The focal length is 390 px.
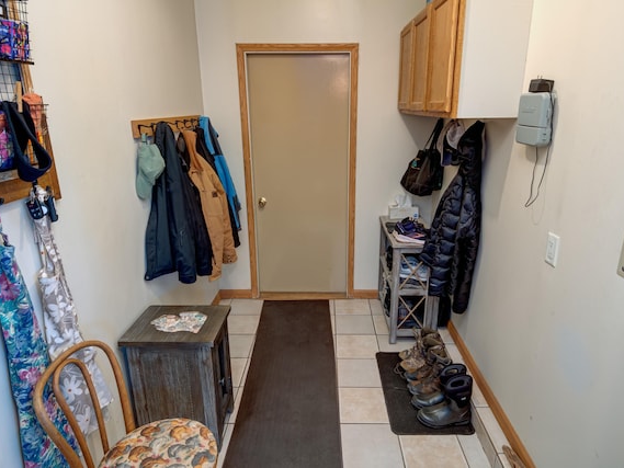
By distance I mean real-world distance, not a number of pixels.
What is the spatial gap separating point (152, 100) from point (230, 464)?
196cm

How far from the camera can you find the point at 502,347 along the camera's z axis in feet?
6.77

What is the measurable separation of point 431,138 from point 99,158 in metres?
2.39

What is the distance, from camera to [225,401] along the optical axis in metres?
2.12

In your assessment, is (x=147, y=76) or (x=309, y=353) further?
(x=309, y=353)

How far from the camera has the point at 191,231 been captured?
2.27 metres

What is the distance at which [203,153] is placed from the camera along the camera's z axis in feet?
9.02

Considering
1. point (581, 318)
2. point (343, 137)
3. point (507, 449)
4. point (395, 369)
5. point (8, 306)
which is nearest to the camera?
point (8, 306)

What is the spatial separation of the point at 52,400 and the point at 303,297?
2.43m

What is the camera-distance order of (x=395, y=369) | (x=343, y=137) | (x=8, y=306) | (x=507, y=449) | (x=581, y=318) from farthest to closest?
(x=343, y=137) → (x=395, y=369) → (x=507, y=449) → (x=581, y=318) → (x=8, y=306)

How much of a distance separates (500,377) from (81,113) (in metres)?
2.34

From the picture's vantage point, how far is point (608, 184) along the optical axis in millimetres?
1263

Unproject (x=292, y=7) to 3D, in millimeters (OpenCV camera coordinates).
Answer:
(-147, -1709, 2966)

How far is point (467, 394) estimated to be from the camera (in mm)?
2089

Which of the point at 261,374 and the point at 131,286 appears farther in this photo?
the point at 261,374

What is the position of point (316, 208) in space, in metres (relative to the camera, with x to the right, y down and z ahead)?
(0.04, -0.22, 3.40)

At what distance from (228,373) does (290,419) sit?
43 cm

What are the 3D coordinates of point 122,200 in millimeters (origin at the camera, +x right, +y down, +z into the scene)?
(-906, -163, 1896)

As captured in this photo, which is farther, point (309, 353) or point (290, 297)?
point (290, 297)

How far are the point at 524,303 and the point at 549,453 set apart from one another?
2.04 feet

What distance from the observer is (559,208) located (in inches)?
60.6

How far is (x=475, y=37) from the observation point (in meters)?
1.77

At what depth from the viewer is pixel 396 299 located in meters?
2.76
